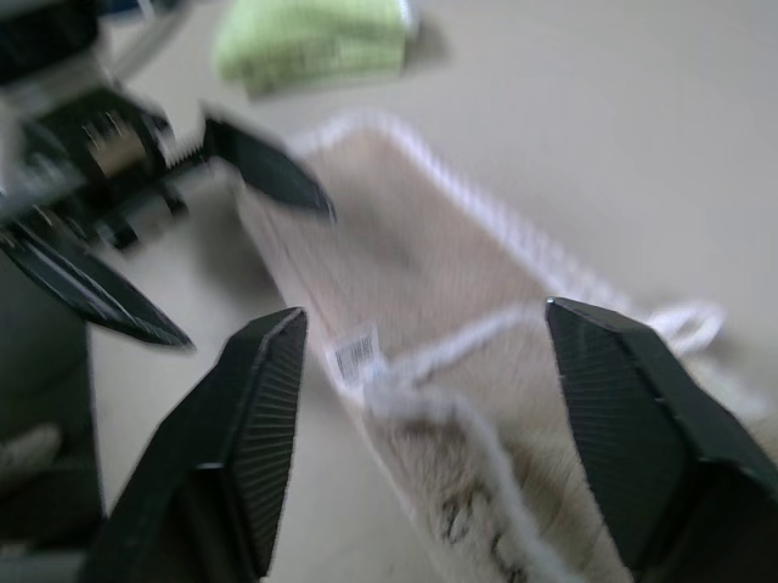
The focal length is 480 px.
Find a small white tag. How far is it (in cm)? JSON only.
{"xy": [355, 357], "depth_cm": 19.7}
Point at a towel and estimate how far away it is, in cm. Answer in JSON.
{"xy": [274, 43], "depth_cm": 34.9}
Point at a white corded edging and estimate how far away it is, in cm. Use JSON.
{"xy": [557, 264], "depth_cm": 21.3}
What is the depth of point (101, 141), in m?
0.17
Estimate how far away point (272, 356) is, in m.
0.08
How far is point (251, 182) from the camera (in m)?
0.20
